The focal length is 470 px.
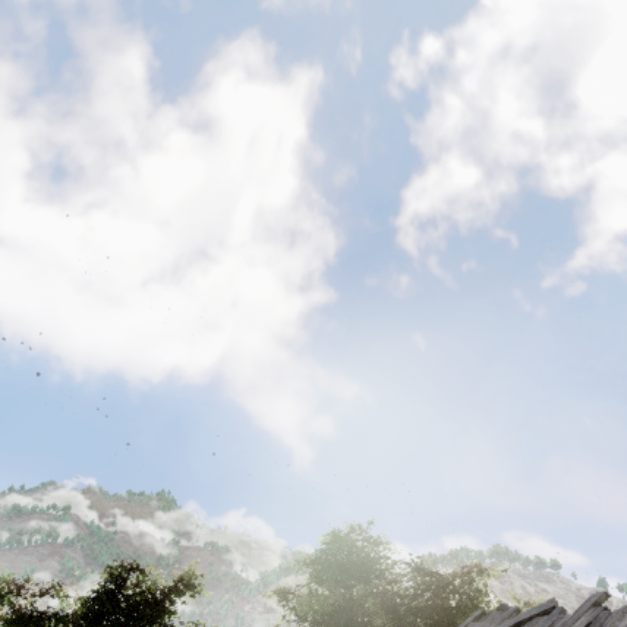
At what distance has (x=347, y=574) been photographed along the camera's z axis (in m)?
15.9

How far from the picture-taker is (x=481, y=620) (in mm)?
10321

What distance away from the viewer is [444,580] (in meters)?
14.2

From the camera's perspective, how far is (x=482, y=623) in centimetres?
959

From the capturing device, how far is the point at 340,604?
1335cm

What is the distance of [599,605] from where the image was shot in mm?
7121

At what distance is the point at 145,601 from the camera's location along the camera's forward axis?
16.2 meters

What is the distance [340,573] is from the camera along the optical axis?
1603cm
